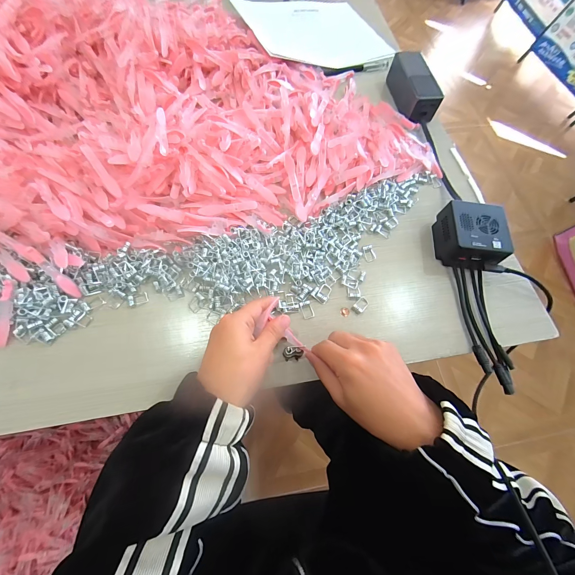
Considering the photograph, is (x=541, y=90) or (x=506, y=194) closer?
(x=506, y=194)

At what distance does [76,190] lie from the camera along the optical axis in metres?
0.35

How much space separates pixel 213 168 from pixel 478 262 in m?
0.38

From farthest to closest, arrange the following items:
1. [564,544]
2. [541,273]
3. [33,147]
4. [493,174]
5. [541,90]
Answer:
[541,90]
[493,174]
[541,273]
[33,147]
[564,544]

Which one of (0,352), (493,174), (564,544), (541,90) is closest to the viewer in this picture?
(564,544)

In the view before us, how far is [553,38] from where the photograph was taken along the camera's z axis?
1675mm

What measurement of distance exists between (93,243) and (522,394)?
1.41m

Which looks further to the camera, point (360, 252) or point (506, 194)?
point (506, 194)

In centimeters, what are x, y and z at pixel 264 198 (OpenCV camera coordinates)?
(-3.3, -12.7, 38.6)

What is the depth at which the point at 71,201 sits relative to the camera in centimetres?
33.6

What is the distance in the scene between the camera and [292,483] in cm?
85.9

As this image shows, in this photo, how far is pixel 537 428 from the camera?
0.99 meters

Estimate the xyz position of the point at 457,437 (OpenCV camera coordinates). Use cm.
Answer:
(14.2, 12.5, 22.6)

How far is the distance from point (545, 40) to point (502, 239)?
245.3 cm

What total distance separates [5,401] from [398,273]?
1.605 feet

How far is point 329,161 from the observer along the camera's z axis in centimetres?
41.3

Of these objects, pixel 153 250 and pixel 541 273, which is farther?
pixel 541 273

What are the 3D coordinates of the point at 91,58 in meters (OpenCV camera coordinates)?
(-0.314, -0.367, 0.432)

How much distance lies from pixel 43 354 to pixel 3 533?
73.3 centimetres

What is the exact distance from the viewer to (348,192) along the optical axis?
1.328ft

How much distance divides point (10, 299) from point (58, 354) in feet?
0.27

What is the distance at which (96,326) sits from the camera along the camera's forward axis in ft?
1.07

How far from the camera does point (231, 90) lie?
0.48m
